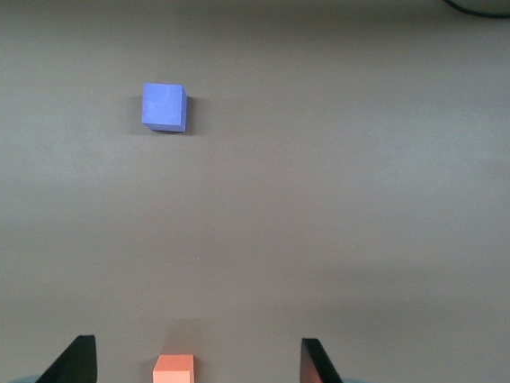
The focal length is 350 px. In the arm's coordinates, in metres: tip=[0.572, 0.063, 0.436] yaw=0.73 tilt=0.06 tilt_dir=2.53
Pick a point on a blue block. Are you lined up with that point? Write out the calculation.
Blue block: pixel (163, 99)
Where the gripper would land: (219, 238)
Error right in the image ≈ -0.082 m
Error up in the image ≈ 0.219 m
Image right, in the arm's axes = (cos(yaw), sin(yaw)) = (cos(0.73), sin(0.73)) = (0.745, 0.667)
Image up, in the arm's axes = (-sin(yaw), cos(yaw)) = (-0.667, 0.745)
Move = error right × image right + error up × image up = -0.082 × (0.745, 0.667) + 0.219 × (-0.667, 0.745) = (-0.207, 0.108) m
New position = tip + move = (0.572, 0.063) + (-0.207, 0.108) = (0.365, 0.171) m
Length of the move = √((-0.207)² + 0.108²) = 0.233 m
Lined up (within 0.02 m)? 0.233 ≥ 0.02, so no
